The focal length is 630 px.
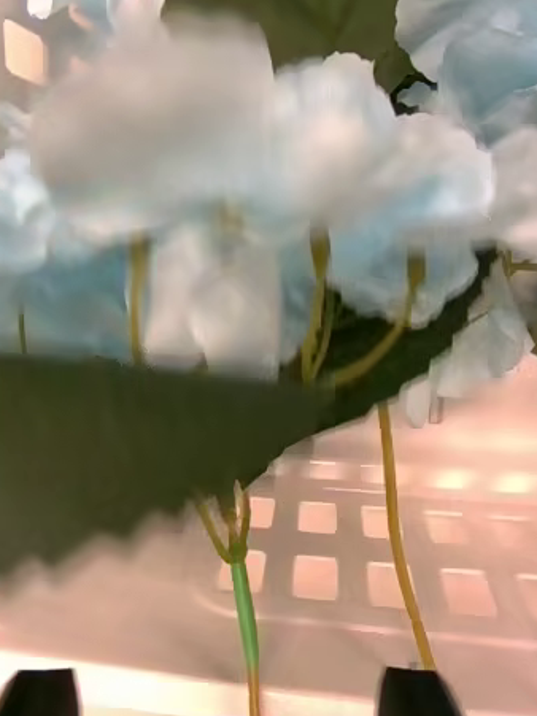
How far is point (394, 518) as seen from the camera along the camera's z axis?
9.41 inches

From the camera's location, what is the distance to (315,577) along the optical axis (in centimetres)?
20.5

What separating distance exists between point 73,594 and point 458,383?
0.155m

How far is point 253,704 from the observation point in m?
0.161

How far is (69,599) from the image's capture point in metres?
0.187

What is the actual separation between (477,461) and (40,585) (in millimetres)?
174

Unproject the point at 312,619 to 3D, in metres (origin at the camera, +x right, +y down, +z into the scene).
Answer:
(0.013, 0.080, 0.187)

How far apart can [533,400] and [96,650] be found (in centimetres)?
18.7

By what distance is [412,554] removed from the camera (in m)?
0.222

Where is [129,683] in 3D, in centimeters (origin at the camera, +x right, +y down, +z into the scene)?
(-3.9, 9.2, 16.9)

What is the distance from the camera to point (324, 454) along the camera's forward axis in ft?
0.869

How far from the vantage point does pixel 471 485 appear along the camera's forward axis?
0.259 meters

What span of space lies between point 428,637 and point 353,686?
0.032 m

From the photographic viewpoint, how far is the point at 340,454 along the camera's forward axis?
0.262 metres

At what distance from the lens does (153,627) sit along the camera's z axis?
0.586ft

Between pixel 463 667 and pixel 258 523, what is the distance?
87 mm

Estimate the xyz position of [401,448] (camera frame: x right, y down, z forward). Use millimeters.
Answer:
(55, 38, 261)
